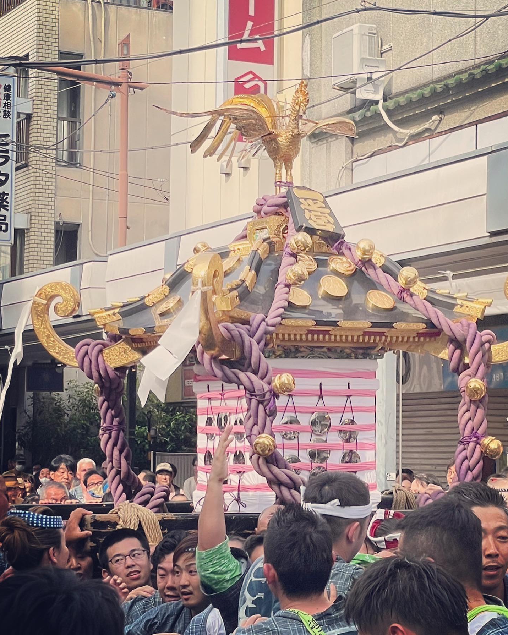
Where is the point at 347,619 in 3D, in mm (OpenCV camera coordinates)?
(272, 877, 3119)

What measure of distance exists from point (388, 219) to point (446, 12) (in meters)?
2.52

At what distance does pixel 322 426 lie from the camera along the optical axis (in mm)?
7496

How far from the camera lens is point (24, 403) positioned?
24.8 m

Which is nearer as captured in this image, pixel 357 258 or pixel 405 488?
pixel 357 258

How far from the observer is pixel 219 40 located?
16.9 meters

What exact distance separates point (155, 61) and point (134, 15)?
4.39ft

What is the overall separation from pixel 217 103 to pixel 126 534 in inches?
503

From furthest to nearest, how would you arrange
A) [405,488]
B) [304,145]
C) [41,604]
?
[304,145] > [405,488] > [41,604]

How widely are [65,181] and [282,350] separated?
846 inches

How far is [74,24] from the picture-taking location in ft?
92.2

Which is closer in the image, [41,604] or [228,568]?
[41,604]

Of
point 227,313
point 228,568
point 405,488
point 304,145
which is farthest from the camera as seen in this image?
point 304,145

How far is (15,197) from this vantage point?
28.0 m

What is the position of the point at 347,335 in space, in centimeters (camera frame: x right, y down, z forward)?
(64, 12, 729)

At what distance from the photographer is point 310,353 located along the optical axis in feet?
24.5

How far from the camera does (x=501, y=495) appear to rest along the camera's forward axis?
4.45 m

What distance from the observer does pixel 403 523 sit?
4.40m

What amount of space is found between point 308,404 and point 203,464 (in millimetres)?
967

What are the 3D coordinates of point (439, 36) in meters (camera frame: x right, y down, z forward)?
(2.54, -3.84, 14.69)

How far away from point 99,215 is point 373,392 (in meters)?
21.6

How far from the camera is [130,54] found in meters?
28.0
